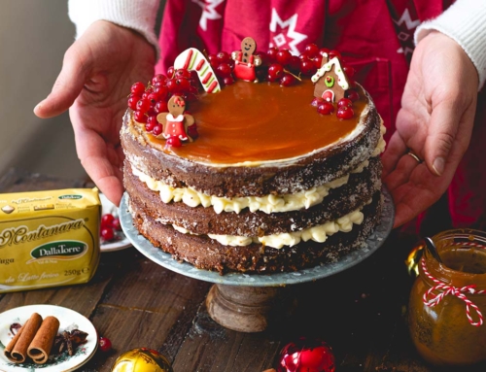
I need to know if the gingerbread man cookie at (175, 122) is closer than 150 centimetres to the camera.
yes
